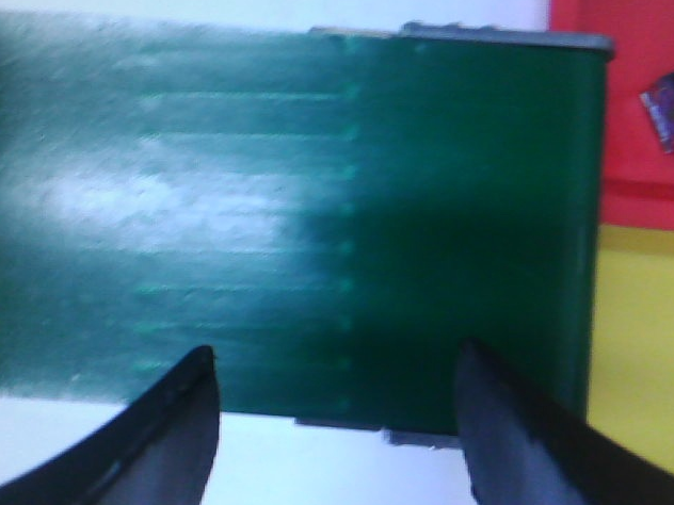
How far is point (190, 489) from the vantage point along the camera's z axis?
9.4cm

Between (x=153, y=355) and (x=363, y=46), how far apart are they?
0.453 feet

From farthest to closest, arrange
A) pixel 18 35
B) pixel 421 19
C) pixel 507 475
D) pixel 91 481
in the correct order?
1. pixel 421 19
2. pixel 18 35
3. pixel 507 475
4. pixel 91 481

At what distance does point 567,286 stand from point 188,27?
169 mm

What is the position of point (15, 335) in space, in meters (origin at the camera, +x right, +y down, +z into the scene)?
(-0.119, 0.030, 0.196)

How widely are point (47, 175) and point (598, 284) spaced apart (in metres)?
0.252

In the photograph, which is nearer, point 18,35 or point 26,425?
point 18,35

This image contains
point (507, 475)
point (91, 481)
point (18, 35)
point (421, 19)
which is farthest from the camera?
point (421, 19)

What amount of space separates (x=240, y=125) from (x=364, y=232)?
6.0cm

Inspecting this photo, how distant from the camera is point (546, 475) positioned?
72 mm

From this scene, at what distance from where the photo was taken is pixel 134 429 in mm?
80

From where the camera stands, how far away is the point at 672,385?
267 mm

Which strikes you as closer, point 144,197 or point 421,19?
point 144,197

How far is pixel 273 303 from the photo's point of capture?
0.196 m

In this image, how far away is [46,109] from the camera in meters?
0.192

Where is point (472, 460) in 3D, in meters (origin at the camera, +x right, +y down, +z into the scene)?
(0.027, 0.041, 0.105)

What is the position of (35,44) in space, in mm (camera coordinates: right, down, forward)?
(-109, -76, 190)

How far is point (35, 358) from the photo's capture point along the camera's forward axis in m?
0.197

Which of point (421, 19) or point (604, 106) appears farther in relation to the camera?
point (421, 19)

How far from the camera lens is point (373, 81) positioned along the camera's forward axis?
19.2 cm

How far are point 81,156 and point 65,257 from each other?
3.8 cm

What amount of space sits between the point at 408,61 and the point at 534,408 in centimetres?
14.3

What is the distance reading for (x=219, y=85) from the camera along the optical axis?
0.192 m
